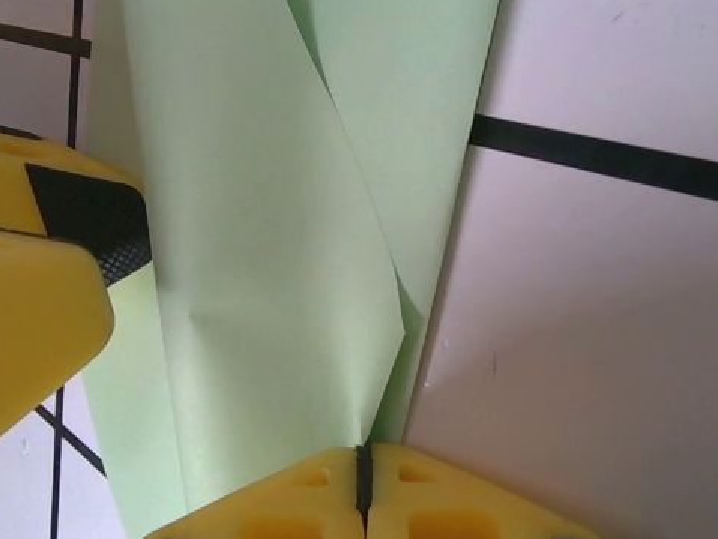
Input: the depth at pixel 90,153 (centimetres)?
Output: 13.5 cm
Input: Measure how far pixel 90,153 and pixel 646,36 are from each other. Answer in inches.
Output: 4.6 in
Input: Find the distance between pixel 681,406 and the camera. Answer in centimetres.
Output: 6.8 cm
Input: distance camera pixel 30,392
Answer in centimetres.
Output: 7.6 cm
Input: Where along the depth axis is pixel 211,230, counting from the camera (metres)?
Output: 0.106 m
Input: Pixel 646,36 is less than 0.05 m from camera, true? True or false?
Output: False
